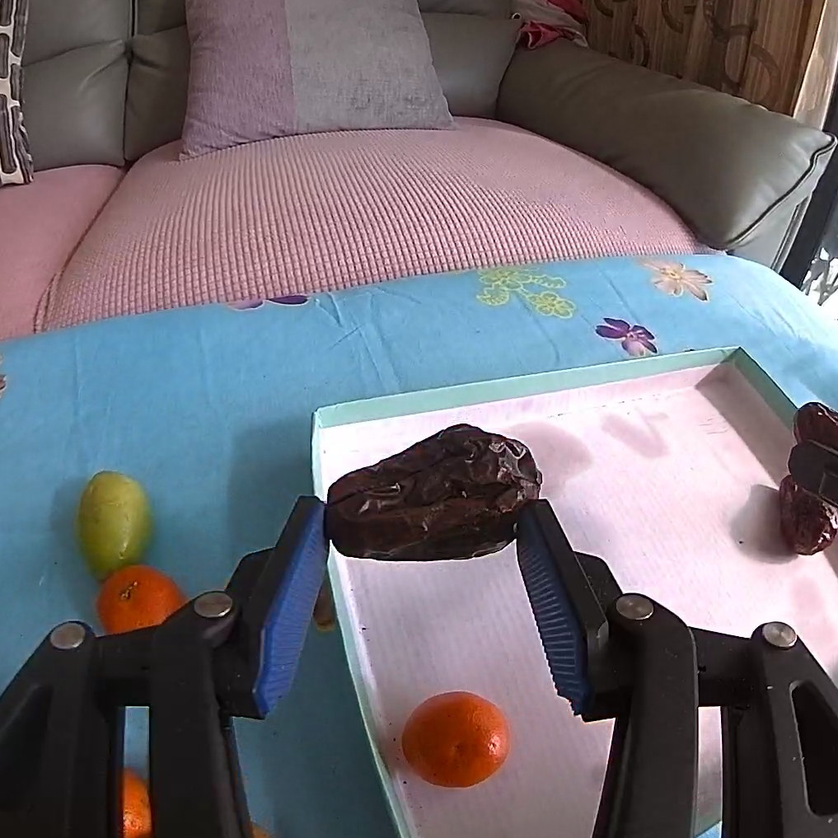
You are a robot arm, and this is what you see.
Operator: After a horizontal flip (left swapped with right), which half of the image would the part of the tray near (662, 458) be in, right or left?
Robot: left
Operator: If the green fruit near (113, 521) slid into the dark wrinkled date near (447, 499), which way would the dark wrinkled date get knocked from the camera's view, right or left?
Robot: right
Operator: With sorted(objs, key=lambda o: -o.x), would the green fruit near (113, 521) appear before or after a detection at the image's centre column?
Robot: after
Operator: Would the blue cloth near (145, 387) sit on the left once the photo is rotated through 180 degrees?
Robot: no
